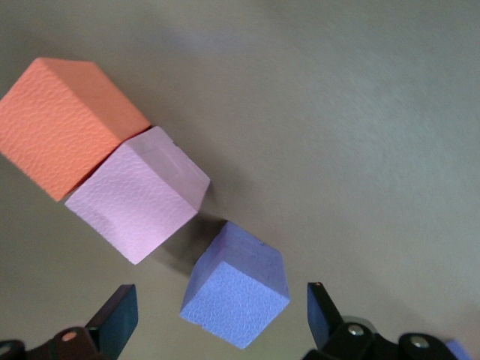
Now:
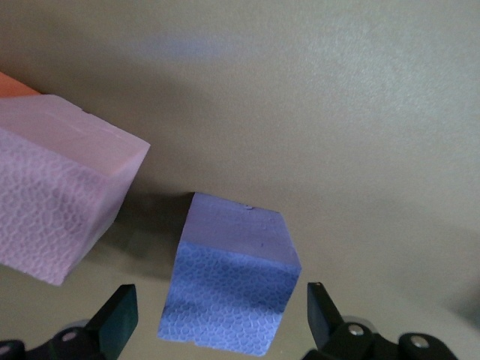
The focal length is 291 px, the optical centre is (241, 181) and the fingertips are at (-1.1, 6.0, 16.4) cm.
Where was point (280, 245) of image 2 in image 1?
[279, 280]
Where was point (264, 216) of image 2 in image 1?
[270, 253]
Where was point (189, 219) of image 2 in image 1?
[225, 244]
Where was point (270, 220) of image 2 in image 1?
[274, 257]
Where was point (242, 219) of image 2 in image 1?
[257, 252]
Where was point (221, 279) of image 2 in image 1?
[238, 291]
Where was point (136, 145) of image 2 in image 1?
[202, 179]
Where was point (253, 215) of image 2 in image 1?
[264, 250]
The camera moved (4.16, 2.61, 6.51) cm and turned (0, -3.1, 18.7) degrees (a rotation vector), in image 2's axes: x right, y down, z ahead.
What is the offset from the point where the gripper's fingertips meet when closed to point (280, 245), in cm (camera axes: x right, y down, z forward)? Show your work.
In image 1: (279, 280)
Lens distortion: small
Corrected for the turn = (279, 280) rotated by (0, 3.1, -18.7) degrees = (325, 261)
Parallax in x = 325 - 280 = 45 px
Pixels from centre = 325 - 241 = 84 px
Depth = (focal length * move right - pixels from centre * move ahead) / parallax = (291 * 4.16 - 84 * 6.51) / 45 = (1210.56 - 546.84) / 45 = 663.72 / 45 = 14.7 cm
Right of the camera = (x - centre x) * depth / focal length = (280 - 241) * 14.7 / 291 = 2.0 cm
Down from the camera = (y - centre y) * depth / focal length = (245 - 181) * 14.7 / 291 = 3.2 cm
Offset = (right, down, depth) - fingertips = (2.0, 3.2, 14.7) - (-1.1, 6.0, 16.4) = (3.1, -2.8, -1.7) cm
Between the fingers? no
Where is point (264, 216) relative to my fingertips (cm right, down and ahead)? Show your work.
In image 1: (270, 253)
Lens distortion: small
Corrected for the turn = (270, 253) rotated by (0, 3.1, -18.7) degrees = (308, 238)
Parallax in x = 308 - 264 = 44 px
Pixels from centre = 308 - 241 = 67 px
Depth = (focal length * move right - pixels from centre * move ahead) / parallax = (291 * 4.16 - 67 * 6.51) / 44 = (1210.56 - 436.17) / 44 = 774.39 / 44 = 17.6 cm
Right of the camera = (x - centre x) * depth / focal length = (264 - 241) * 17.6 / 291 = 1.4 cm
Down from the camera = (y - centre y) * depth / focal length = (216 - 181) * 17.6 / 291 = 2.1 cm
Offset = (right, down, depth) - fingertips = (1.4, 2.1, 17.6) - (-1.1, 6.0, 16.4) = (2.5, -3.9, 1.2) cm
Between the fingers? no
